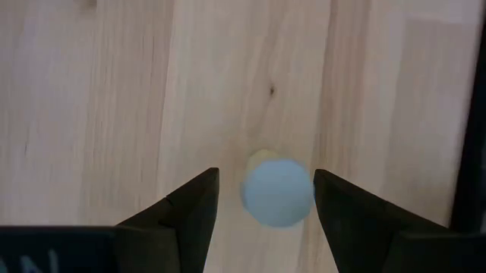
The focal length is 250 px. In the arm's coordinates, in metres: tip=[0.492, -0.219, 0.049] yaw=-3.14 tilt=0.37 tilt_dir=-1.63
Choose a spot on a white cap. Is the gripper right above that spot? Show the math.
White cap: pixel (277, 192)
Where the gripper would land: (267, 181)
Error right in the image ~ 0.002 m
Error up in the image ~ -0.002 m
Image right, in the arm's axes = (cos(yaw), sin(yaw)) = (cos(-3.14), sin(-3.14)) = (-1.000, -0.002)
Image up, in the arm's axes = (-sin(yaw), cos(yaw)) = (0.002, -1.000)
Move = error right * image right + error up * image up = 0.002 * (-1.000, -0.002) + (-0.002) * (0.002, -1.000) = (-0.002, 0.002) m
Target = tip + move = (0.492, -0.219) + (-0.002, 0.002) = (0.490, -0.217) m
Distance to move = sqrt((-0.002)**2 + 0.002**2) = 0.003 m
Lined up (within 0.02 m)? 0.003 < 0.02, so yes
